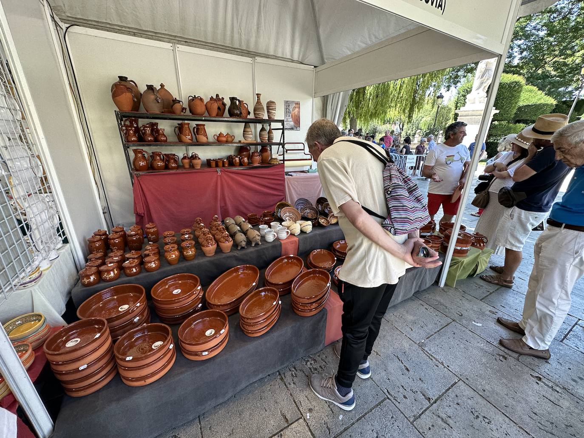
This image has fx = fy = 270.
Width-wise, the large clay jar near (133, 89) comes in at 0.26 m.
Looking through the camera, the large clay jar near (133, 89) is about 2.38 m away.
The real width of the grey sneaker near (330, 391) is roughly 0.13 m.
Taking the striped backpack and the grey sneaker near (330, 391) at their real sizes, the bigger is the striped backpack.
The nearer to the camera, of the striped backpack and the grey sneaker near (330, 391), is the striped backpack.
